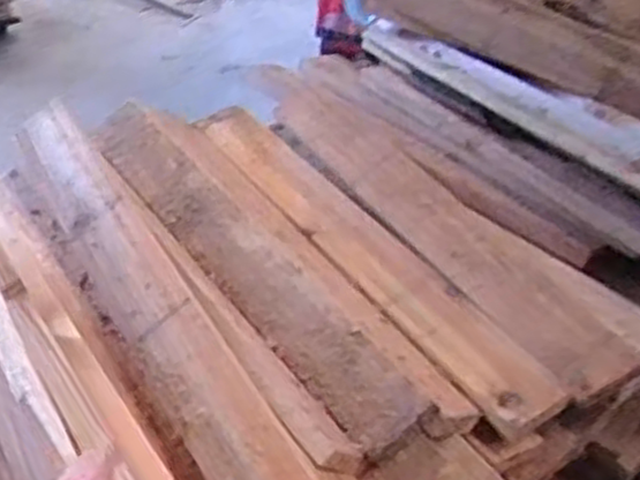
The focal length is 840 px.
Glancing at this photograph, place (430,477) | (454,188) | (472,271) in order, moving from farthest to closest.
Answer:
(454,188)
(472,271)
(430,477)

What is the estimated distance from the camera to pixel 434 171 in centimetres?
86.8

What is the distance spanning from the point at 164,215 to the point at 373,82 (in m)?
0.34

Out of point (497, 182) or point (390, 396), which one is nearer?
point (390, 396)

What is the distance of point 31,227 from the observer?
79.8 cm

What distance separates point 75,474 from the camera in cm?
42.6

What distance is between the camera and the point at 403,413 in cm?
61.9

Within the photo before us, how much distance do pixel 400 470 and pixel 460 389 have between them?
0.09 metres

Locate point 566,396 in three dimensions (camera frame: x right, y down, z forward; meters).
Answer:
(0.191, 0.121, 0.652)

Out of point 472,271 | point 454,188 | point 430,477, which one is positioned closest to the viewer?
point 430,477

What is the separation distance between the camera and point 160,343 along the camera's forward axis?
25.72 inches

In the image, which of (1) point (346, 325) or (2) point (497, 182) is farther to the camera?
(2) point (497, 182)

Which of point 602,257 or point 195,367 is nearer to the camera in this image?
point 195,367

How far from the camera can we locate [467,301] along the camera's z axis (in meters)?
0.74

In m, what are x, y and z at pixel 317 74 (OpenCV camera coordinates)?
(-0.003, -0.220, 1.116)

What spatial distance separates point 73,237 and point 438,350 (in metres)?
0.34

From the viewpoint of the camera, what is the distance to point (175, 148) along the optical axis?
85.2 centimetres

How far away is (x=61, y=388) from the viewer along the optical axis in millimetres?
522

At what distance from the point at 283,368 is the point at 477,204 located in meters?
0.28

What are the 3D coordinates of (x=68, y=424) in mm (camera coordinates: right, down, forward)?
(-149, 109, 496)

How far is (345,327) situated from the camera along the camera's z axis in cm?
66.4

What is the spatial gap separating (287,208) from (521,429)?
1.068 feet

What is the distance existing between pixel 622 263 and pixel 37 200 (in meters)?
0.55
